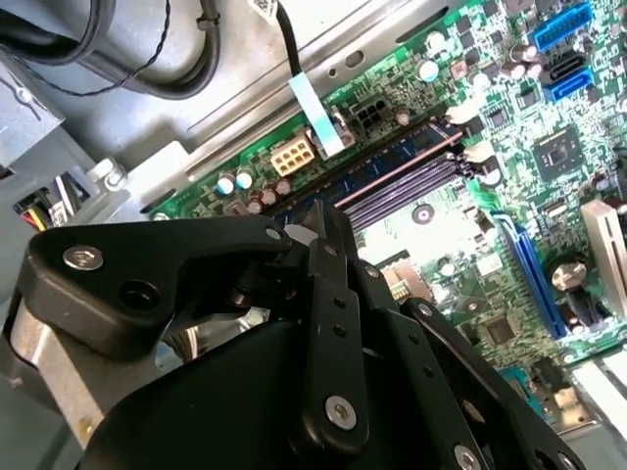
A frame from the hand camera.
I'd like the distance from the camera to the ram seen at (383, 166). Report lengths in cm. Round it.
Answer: 17
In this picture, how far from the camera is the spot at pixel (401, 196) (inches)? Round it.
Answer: 8
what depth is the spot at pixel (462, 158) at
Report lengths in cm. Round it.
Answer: 18
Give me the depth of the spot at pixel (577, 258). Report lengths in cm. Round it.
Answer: 22
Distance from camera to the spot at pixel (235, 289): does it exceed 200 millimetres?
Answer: nope
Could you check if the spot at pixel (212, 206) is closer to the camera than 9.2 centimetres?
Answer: nope
